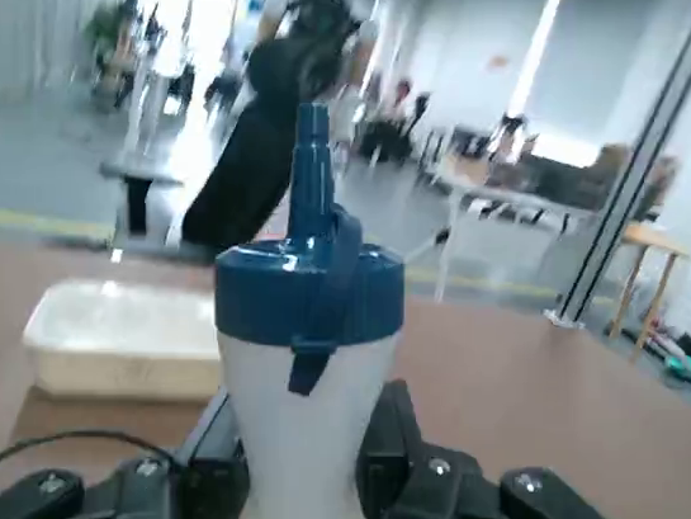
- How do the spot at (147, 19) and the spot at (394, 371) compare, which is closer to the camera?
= spot at (394, 371)
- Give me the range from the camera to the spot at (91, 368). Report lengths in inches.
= 17.0
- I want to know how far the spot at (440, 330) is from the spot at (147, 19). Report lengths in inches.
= 226.6
